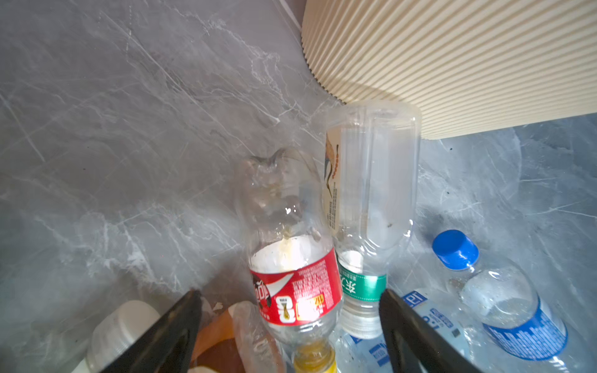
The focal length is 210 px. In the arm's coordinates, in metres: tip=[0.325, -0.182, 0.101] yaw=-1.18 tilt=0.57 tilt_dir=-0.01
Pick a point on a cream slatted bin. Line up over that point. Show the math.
Cream slatted bin: pixel (492, 65)
Where the gripper would land: (276, 278)
Error right in the image ≈ 0.100 m
Error up in the image ≈ 0.107 m
Image right, in the arm's axes = (cos(yaw), sin(yaw)) = (cos(-1.18), sin(-1.18)) = (0.381, -0.925)
Image up, in the arm's axes = (-sin(yaw), cos(yaw)) = (0.925, 0.381)
Move = error right · image right + error up · image up = 0.100 · (0.381, -0.925) + 0.107 · (0.925, 0.381) = (0.137, -0.052) m
New position = tip + move = (0.325, -0.182) + (0.137, -0.052) = (0.462, -0.234) m
Length of the move = √(0.137² + (-0.052)²) = 0.147 m
Already lined up (within 0.02 m)? 0.147 ≥ 0.02, so no
